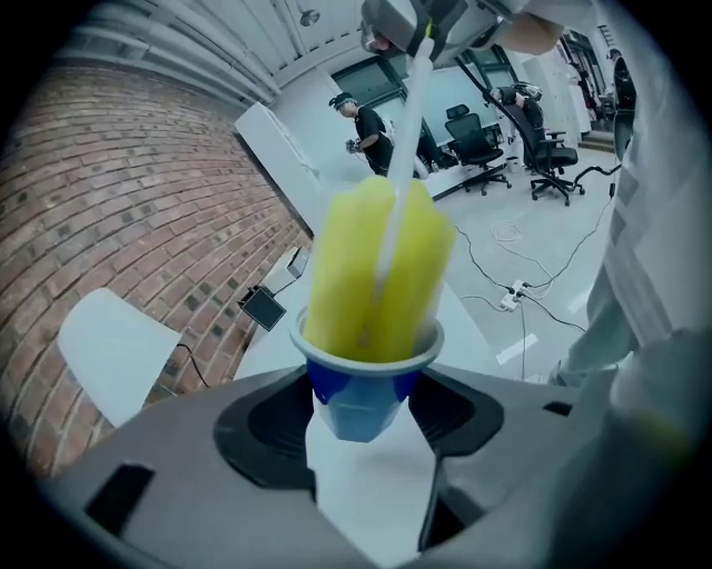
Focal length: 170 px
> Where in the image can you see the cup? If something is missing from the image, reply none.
[363, 385]
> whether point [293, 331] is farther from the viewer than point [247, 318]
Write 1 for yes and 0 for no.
0
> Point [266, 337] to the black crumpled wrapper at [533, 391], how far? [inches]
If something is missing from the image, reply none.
none
